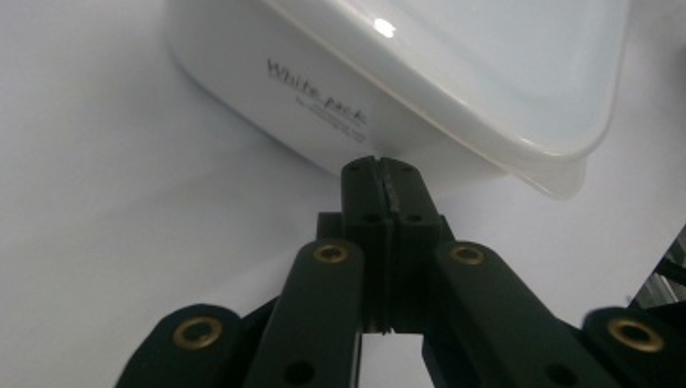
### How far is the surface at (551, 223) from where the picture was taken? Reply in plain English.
About 17.2 cm from the camera.

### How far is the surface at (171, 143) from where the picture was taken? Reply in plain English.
About 11.4 cm from the camera.

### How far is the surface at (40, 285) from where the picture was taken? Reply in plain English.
About 9.3 cm from the camera.

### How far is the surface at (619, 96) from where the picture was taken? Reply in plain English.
About 22.4 cm from the camera.

